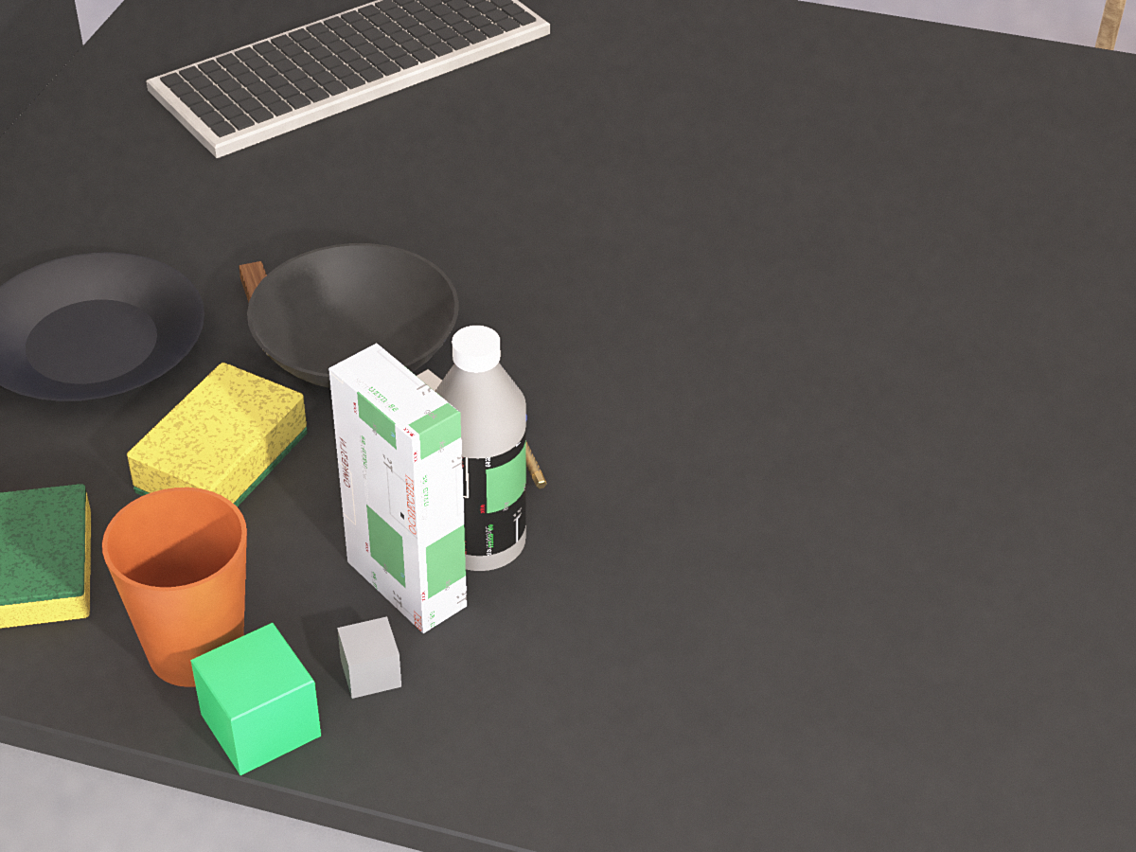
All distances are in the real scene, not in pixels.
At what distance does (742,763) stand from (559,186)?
61.4cm

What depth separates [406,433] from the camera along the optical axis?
3.605 ft

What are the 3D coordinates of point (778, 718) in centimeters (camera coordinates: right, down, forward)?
(13.4, 18.6, 117.1)

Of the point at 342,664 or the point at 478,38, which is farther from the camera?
the point at 478,38

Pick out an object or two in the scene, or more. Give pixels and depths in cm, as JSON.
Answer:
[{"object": "plate", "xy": [95, 326], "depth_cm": 143.4}, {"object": "cup", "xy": [176, 556], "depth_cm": 119.0}]

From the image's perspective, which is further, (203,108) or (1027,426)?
(203,108)

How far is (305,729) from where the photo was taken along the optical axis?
1141 millimetres

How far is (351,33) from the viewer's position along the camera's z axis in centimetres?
172.7

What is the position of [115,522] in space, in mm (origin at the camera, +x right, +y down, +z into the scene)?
(-280, 59, 1141)

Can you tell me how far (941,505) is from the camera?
1.312 m

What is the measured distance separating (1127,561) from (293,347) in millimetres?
631

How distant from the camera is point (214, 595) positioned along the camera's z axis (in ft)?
3.675

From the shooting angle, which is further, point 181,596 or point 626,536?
point 626,536

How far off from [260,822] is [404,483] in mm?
926

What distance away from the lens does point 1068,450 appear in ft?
4.448

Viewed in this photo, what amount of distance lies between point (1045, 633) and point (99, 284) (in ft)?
2.526

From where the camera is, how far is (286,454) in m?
1.337

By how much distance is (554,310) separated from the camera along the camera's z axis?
1462mm
